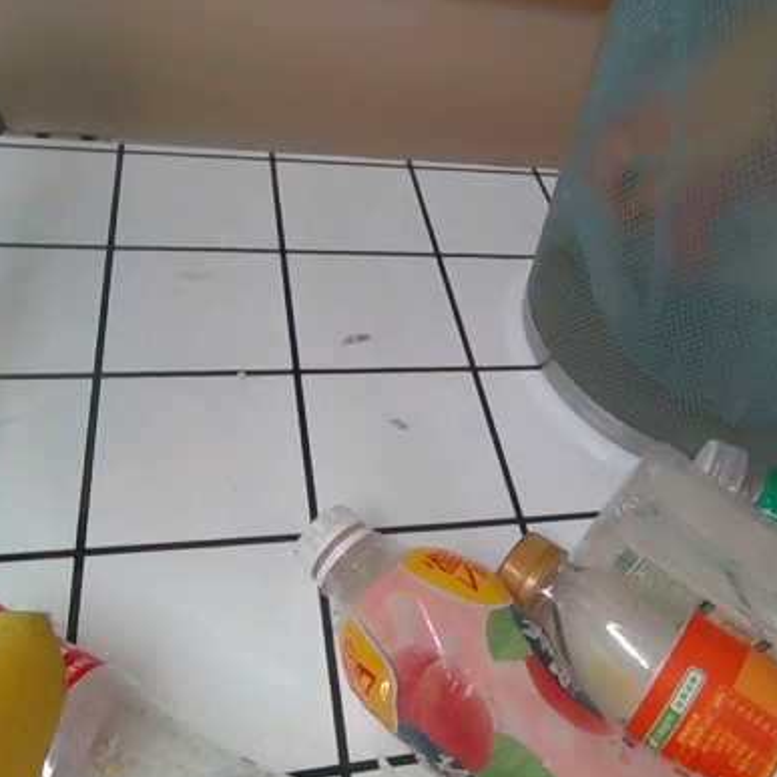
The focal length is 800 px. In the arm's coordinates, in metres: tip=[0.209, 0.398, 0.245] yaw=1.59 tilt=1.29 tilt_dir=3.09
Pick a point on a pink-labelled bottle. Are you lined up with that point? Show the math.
Pink-labelled bottle: at (430, 679)
Spot straight below the gripper: below the image
Error right in the image ≈ 0.035 m
Error up in the image ≈ 0.076 m
Image right, in the arm's axes = (cos(yaw), sin(yaw)) = (cos(1.59), sin(1.59)) = (-0.019, 1.000)
Image up, in the arm's axes = (-sin(yaw), cos(yaw)) = (-1.000, -0.019)
Move = error right × image right + error up × image up = 0.035 × (-0.019, 1.000) + 0.076 × (-1.000, -0.019) = (-0.077, 0.034) m
New position = tip + move = (0.209, 0.398) + (-0.077, 0.034) = (0.132, 0.432) m
Length of the move = √((-0.077)² + 0.034²) = 0.084 m
Lined up (within 0.02 m)? 0.084 ≥ 0.02, so no
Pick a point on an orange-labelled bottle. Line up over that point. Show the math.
Orange-labelled bottle: at (703, 699)
Spot straight below the gripper: below the image
Error right in the image ≈ 0.135 m
Error up in the image ≈ 0.077 m
Image right, in the arm's axes = (cos(yaw), sin(yaw)) = (cos(1.59), sin(1.59)) = (-0.019, 1.000)
Image up, in the arm's axes = (-sin(yaw), cos(yaw)) = (-1.000, -0.019)
Move = error right × image right + error up × image up = 0.135 × (-0.019, 1.000) + 0.077 × (-1.000, -0.019) = (-0.080, 0.134) m
New position = tip + move = (0.209, 0.398) + (-0.080, 0.134) = (0.129, 0.532) m
Length of the move = √((-0.080)² + 0.134²) = 0.156 m
Lined up to begin with (within 0.02 m)? 0.156 ≥ 0.02, so no
